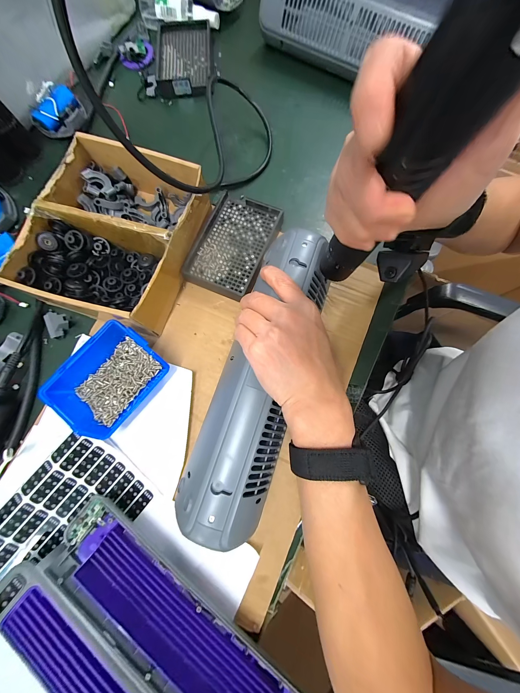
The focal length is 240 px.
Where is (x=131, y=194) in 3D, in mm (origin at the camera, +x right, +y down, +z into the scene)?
(-184, -218, 339)

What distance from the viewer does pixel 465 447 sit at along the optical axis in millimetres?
196

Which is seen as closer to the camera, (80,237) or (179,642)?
(179,642)

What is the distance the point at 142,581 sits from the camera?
9.28 inches

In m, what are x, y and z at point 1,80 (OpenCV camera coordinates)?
(-0.380, -0.391, 0.347)

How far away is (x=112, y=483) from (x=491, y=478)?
347mm

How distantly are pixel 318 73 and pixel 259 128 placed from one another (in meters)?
0.16

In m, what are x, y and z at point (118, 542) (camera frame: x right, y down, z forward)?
(-0.146, 0.203, 0.245)

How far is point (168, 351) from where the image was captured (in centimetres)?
29.9

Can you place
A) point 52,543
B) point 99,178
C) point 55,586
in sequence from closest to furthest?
point 55,586, point 52,543, point 99,178

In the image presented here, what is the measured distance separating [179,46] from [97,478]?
0.67 m

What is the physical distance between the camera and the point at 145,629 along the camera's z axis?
22.3 centimetres

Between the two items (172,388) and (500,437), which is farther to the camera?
(172,388)

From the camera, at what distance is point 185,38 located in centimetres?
40.5

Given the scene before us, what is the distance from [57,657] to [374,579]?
284mm

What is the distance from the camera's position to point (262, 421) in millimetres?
210

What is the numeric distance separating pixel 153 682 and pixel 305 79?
2.617ft

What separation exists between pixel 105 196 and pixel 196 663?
20.59 inches

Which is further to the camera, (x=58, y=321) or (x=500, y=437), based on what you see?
(x=58, y=321)

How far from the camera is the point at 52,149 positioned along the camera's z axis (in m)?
0.38

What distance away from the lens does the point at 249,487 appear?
0.20m

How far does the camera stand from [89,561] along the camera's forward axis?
9.31 inches

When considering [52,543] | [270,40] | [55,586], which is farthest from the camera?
[270,40]
